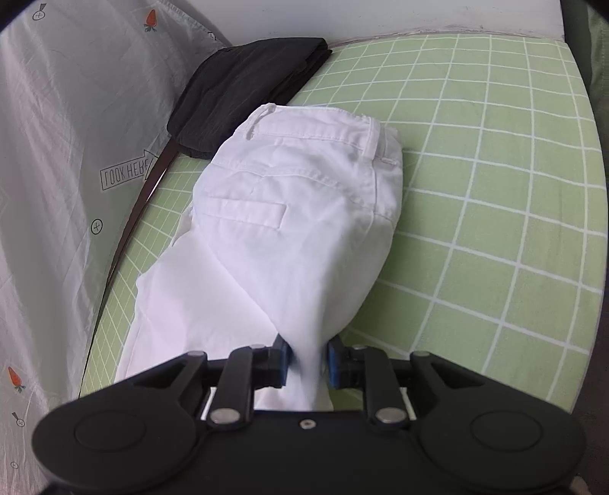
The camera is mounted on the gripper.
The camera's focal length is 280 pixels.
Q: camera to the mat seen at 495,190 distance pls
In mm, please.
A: Roughly 166 millimeters from the viewpoint.
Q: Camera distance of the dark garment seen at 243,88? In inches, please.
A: Estimated at 13.8 inches.
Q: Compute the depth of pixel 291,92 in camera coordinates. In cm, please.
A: Roughly 35.8 centimeters.
